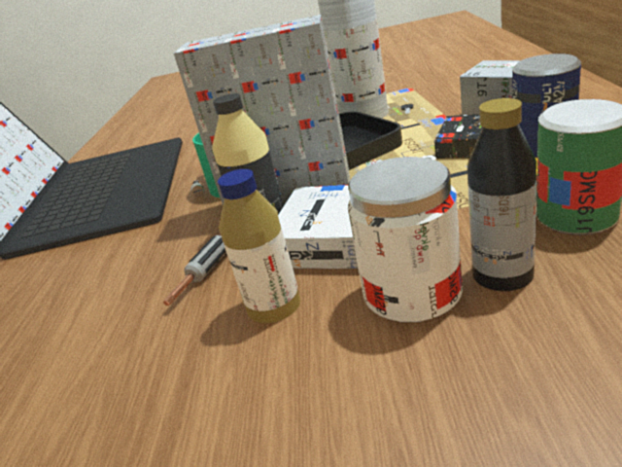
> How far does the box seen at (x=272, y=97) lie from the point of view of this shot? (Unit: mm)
583 millimetres
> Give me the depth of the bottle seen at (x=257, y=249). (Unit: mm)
434 millimetres
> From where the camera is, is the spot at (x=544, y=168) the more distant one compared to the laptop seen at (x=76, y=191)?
No
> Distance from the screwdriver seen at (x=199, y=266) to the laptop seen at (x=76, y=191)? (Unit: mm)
406 millimetres
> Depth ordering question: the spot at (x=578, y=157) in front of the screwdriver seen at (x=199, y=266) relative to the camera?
Yes
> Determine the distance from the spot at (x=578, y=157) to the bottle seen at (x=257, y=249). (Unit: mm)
291 millimetres
